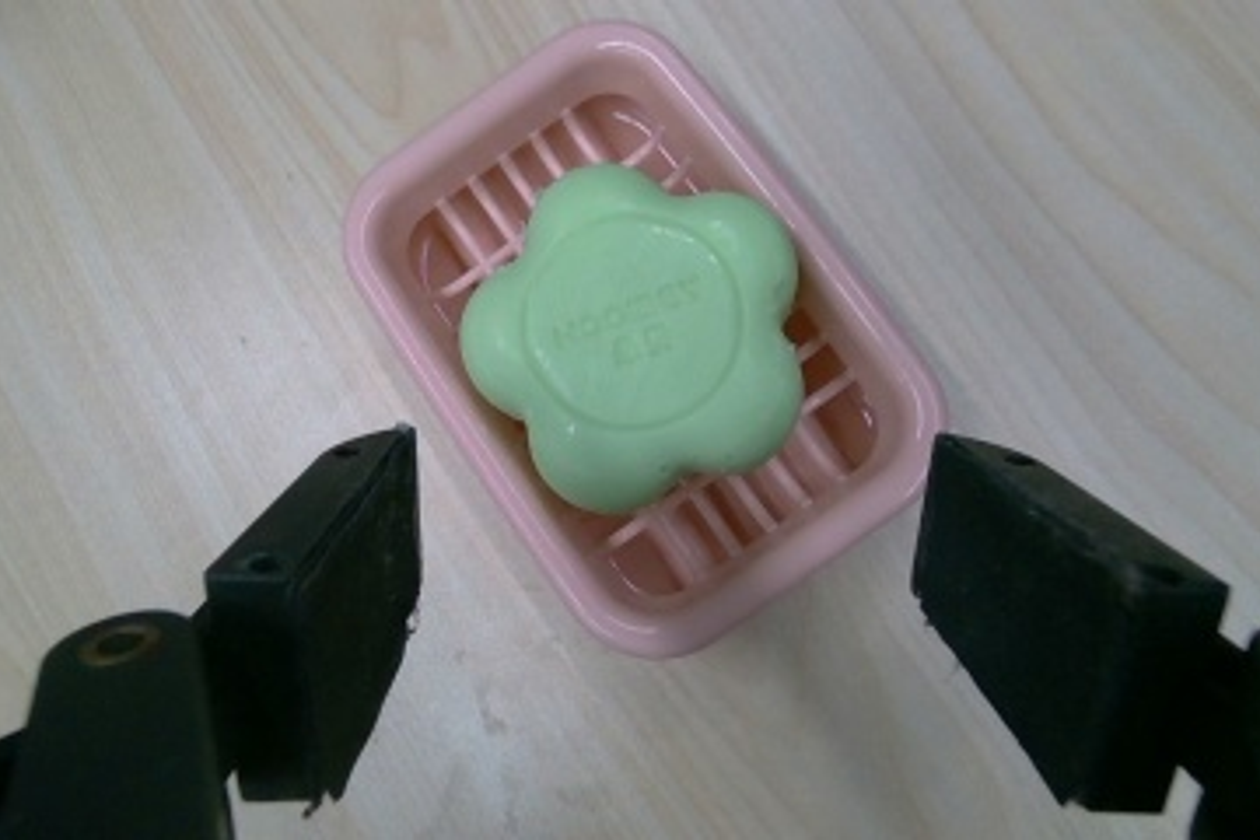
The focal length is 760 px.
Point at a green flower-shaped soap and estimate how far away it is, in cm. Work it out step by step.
Position in the image: (631, 334)
Endpoints: (620, 167), (640, 510)
Span in the image = √((640 - 620)² + (510 - 167)²) = 344 px
Physical span ≈ 6.3 cm
Depth = focal length · physical span / span in the image = 760 · 6.3 / 344 = 13.9 cm
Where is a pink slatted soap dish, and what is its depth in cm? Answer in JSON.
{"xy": [876, 376], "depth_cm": 15.4}
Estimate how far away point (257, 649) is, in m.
0.07
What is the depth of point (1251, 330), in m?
0.17
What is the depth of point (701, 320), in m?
0.13
